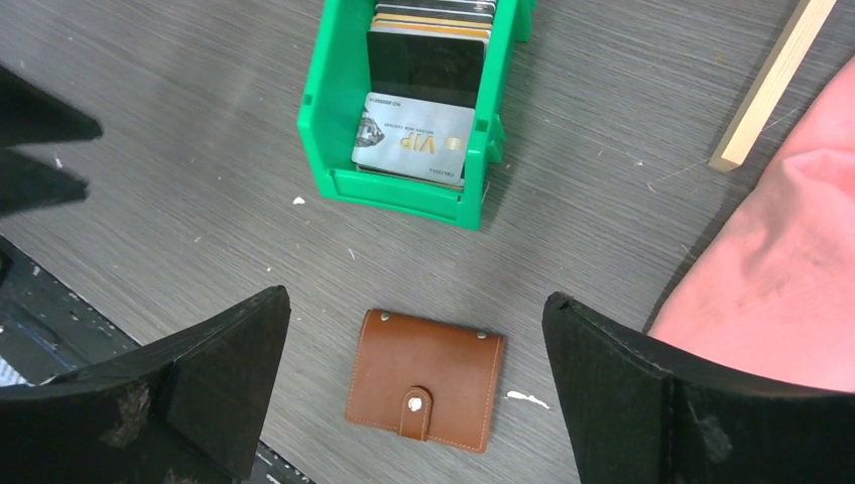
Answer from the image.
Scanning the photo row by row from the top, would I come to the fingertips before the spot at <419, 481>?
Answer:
Yes
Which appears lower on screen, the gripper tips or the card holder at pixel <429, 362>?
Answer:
The card holder at pixel <429, 362>
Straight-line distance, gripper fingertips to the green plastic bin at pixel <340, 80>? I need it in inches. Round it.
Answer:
8 inches
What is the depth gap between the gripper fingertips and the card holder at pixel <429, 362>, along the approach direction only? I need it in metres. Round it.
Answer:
0.05 metres
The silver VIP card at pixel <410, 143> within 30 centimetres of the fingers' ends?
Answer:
Yes
